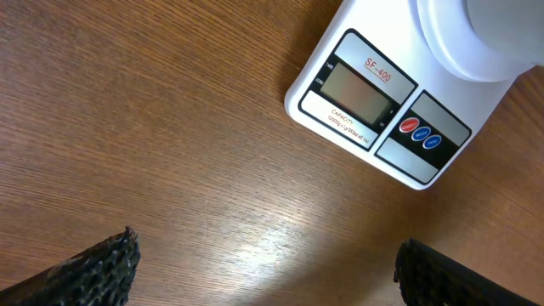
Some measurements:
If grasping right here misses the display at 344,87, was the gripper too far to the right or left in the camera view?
left
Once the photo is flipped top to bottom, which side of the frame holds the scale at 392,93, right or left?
right
